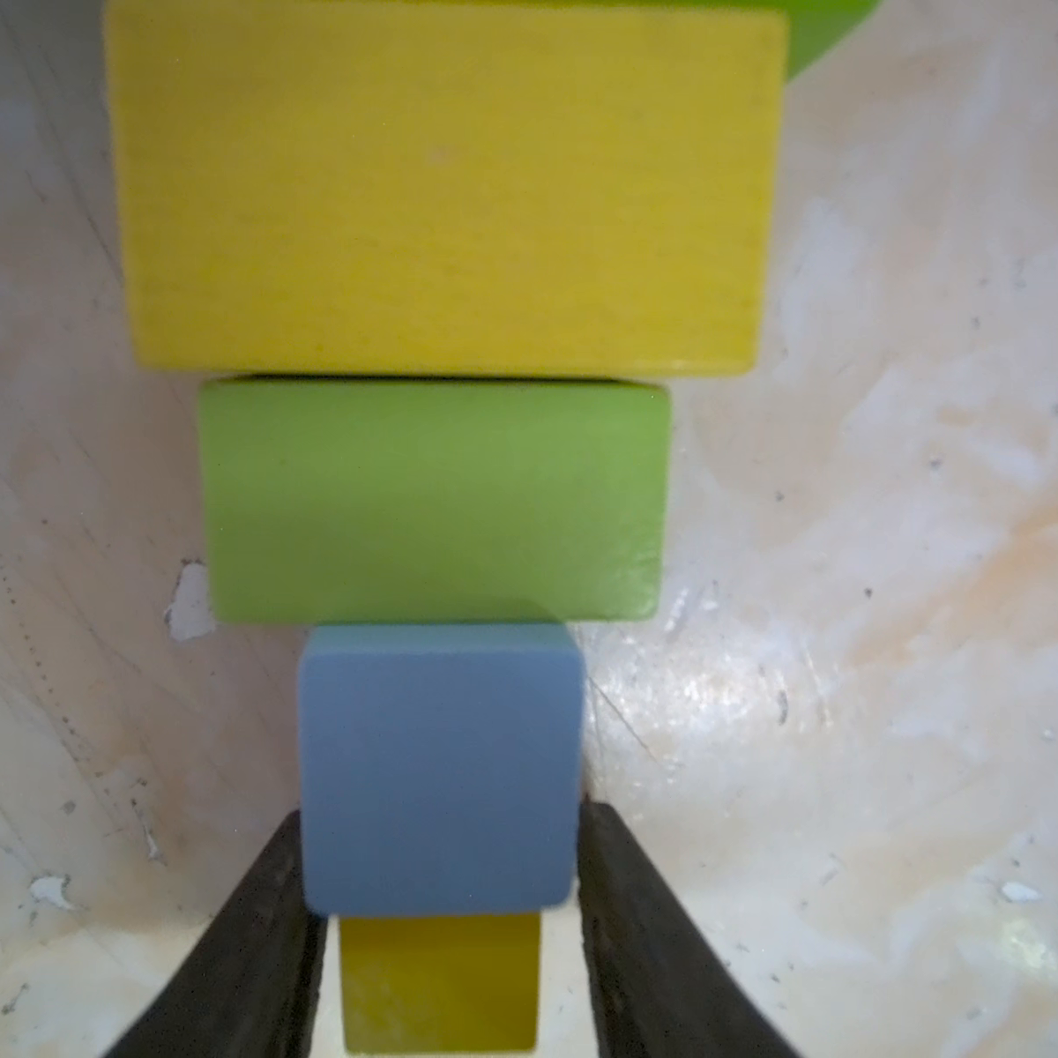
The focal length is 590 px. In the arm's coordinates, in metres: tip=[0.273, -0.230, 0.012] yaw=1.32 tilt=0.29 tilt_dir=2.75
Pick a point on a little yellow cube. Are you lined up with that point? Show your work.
Little yellow cube: at (443, 979)
Where the gripper would land: (442, 841)
Error right in the picture: about -0.001 m
Error up in the picture: about -0.001 m
Picture right, in the arm's axes = (cos(yaw), sin(yaw)) = (cos(1.32), sin(1.32)) = (0.248, 0.969)
Picture up, in the arm's axes = (-sin(yaw), cos(yaw)) = (-0.969, 0.248)
Move = error right * picture right + error up * picture up = -0.001 * (0.248, 0.969) + (-0.001) * (-0.969, 0.248) = (0.001, -0.001) m
New position = tip + move = (0.273, -0.230) + (0.001, -0.001) = (0.274, -0.231) m
Length of the move = sqrt(0.001^2 + (-0.001)^2) = 0.001 m
Lined up (within 0.02 m)? 0.001 < 0.02, so yes
